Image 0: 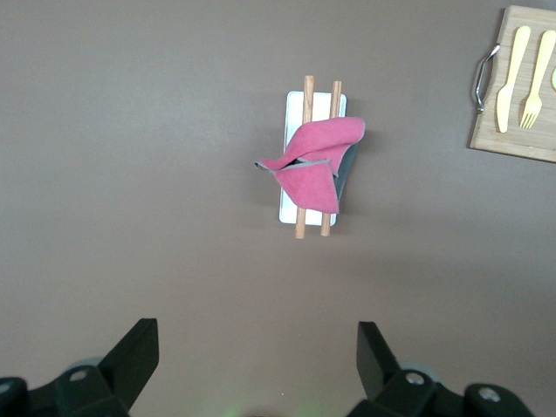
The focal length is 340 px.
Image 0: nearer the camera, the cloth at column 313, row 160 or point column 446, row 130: The cloth at column 313, row 160.
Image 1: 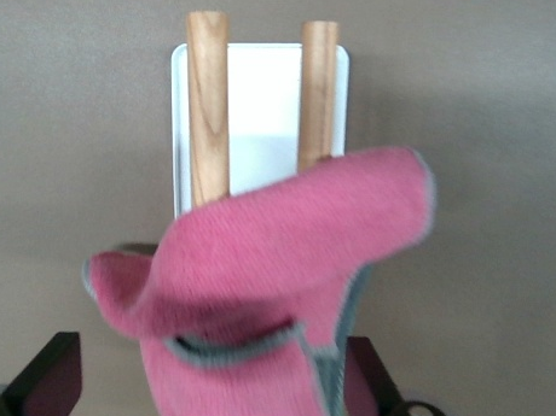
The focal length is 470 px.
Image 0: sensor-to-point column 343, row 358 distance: 68.1 centimetres.
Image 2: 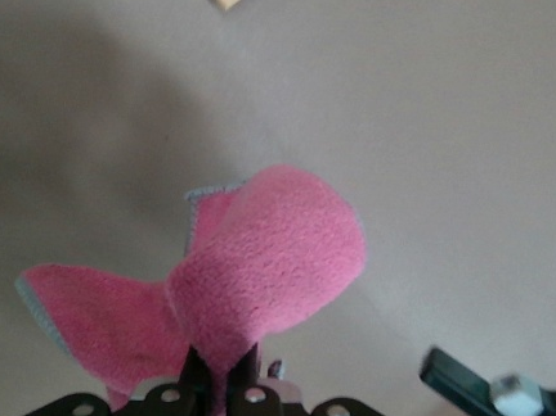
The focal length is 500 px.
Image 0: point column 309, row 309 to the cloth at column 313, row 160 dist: 32.0 centimetres.
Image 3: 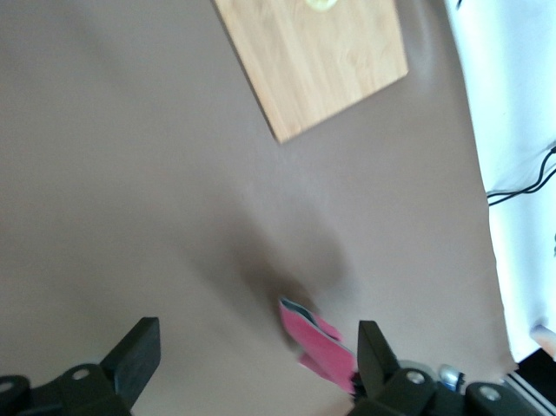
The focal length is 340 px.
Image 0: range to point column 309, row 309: 67.1 centimetres.
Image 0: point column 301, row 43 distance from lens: 60.2 centimetres.
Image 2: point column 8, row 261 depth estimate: 36.3 centimetres.
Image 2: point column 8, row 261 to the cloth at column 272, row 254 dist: 29.9 centimetres.
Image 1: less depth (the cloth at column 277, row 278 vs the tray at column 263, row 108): The cloth.
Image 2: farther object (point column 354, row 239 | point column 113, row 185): Point column 113, row 185.
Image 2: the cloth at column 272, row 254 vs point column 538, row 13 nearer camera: The cloth at column 272, row 254.
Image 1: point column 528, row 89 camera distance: 29.5 centimetres.
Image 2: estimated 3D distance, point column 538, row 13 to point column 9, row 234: 51.0 centimetres.
